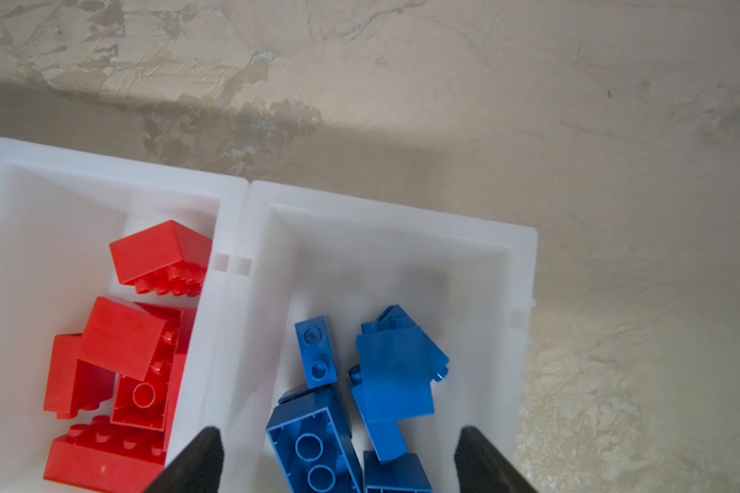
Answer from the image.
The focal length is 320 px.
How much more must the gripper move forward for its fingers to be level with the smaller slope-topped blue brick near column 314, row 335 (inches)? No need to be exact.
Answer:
roughly 3 in
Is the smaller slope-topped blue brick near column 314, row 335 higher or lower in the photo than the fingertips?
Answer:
higher
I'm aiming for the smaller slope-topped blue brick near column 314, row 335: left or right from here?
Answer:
left
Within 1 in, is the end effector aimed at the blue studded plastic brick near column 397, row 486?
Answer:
no
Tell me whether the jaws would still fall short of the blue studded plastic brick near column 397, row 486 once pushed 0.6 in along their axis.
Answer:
yes
